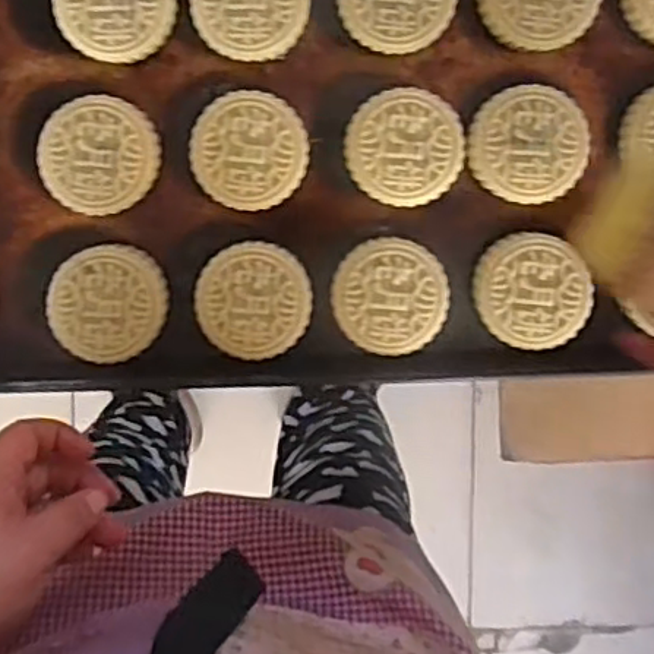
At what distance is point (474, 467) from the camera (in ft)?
4.411

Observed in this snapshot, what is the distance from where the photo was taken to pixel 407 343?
0.533m

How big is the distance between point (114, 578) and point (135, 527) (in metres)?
0.046

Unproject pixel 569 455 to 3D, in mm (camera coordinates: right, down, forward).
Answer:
(199, 101, 717)

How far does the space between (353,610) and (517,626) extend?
2.996ft

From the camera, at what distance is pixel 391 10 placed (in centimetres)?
48.5

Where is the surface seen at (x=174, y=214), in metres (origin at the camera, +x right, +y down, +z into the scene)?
(-0.097, -0.074, 0.530)

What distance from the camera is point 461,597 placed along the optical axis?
4.577 feet

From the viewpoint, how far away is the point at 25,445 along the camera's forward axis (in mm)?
465

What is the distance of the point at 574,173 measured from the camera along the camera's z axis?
512mm

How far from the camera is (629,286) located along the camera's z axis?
17.99 inches

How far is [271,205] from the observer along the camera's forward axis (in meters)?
0.512

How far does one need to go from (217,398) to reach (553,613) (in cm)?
62.8

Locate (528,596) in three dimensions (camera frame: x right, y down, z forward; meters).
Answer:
(0.316, 0.410, 1.404)

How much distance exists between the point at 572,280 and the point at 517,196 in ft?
0.204

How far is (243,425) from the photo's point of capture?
126.6cm

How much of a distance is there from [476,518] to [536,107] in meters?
0.971

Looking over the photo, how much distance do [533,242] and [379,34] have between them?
160 mm
